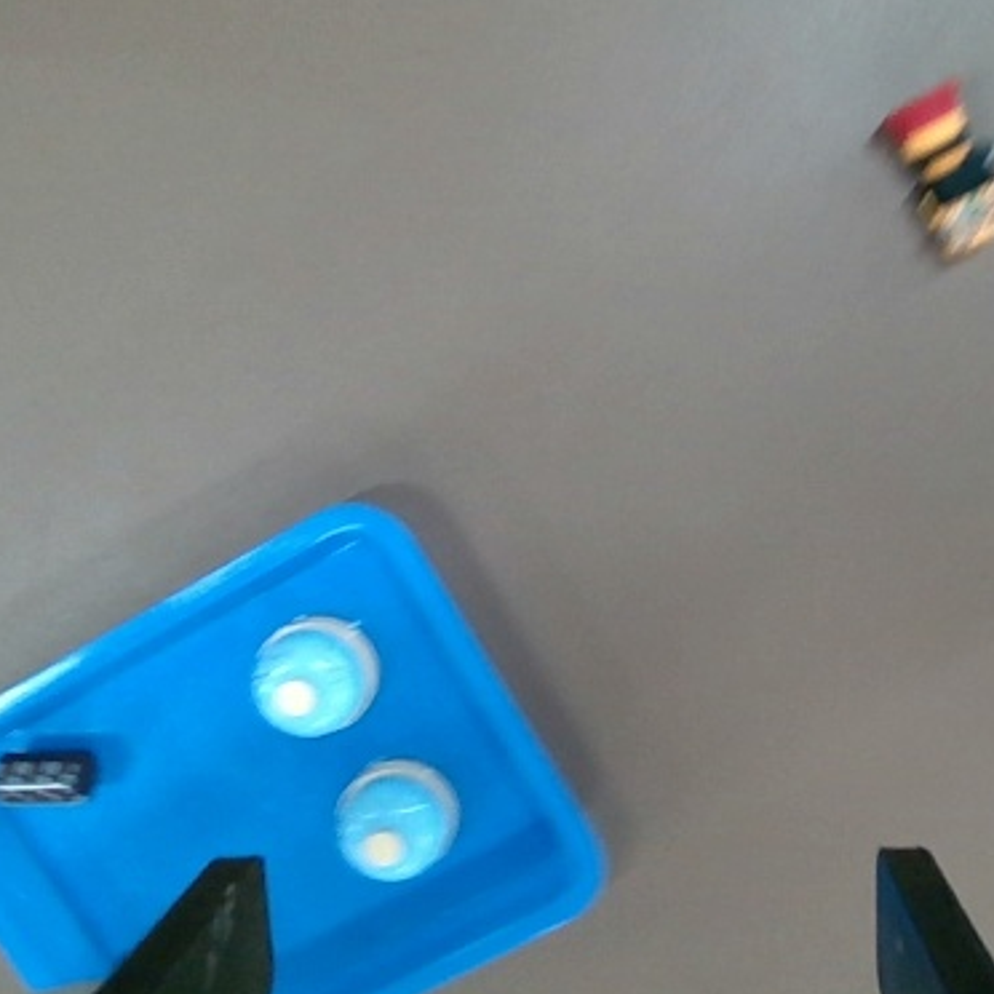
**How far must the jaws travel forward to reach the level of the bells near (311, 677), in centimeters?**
37.2

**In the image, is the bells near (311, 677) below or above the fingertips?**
above

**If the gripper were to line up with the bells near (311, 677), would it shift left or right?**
left

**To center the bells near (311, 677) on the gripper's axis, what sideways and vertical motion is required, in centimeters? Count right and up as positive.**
-15.9, -7.9

